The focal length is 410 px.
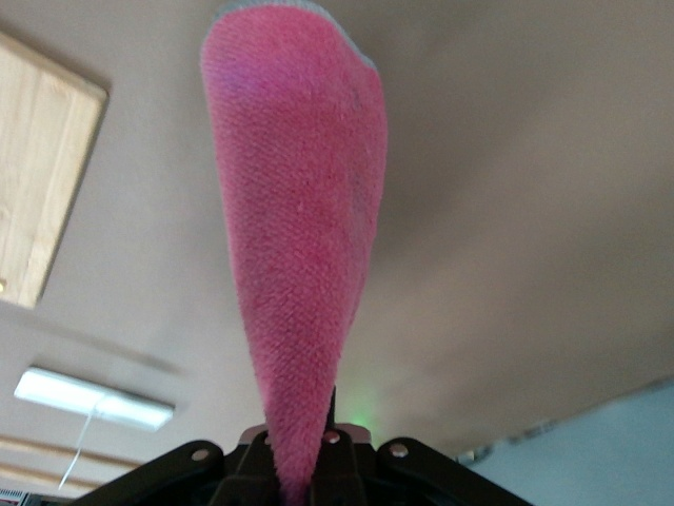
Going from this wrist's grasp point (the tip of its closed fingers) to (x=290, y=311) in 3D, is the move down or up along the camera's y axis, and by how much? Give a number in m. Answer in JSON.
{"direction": "up", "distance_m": 0.041}

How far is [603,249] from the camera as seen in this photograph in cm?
43.6

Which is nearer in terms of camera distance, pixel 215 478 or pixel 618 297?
pixel 215 478

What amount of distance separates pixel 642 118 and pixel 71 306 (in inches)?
25.63

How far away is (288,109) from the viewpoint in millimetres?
151

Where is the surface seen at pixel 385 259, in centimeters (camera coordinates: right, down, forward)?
(5.1, 0.6, 45.3)

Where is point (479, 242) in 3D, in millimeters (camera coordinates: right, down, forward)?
(149, -12, 433)

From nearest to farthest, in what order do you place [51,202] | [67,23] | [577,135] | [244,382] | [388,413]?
[67,23] < [577,135] < [51,202] < [244,382] < [388,413]

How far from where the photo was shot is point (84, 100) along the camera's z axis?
31.2cm

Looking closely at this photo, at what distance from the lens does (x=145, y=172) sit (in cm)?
37.4

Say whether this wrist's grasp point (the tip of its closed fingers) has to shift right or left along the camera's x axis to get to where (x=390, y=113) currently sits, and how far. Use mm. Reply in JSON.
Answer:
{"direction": "right", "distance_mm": 52}

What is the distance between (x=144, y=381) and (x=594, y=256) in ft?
2.213

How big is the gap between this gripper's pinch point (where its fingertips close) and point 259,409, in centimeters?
63.1

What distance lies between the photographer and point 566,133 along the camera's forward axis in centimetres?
34.3

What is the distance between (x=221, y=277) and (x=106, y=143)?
188mm

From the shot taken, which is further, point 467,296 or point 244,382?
point 244,382

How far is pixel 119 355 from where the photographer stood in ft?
2.004

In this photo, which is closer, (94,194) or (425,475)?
(425,475)

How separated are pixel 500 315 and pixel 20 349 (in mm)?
689

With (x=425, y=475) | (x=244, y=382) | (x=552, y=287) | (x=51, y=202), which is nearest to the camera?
(x=425, y=475)

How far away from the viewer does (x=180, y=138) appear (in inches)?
13.73

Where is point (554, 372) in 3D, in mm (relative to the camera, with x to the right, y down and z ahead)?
(334, 183, 629)

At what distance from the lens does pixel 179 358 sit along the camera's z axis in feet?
2.017

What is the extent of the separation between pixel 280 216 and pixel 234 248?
1.03 inches

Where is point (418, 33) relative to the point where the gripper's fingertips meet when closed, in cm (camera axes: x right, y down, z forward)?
(6.7, -21.8, 12.5)

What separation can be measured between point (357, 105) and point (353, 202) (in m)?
0.040

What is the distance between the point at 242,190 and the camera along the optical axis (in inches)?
5.82
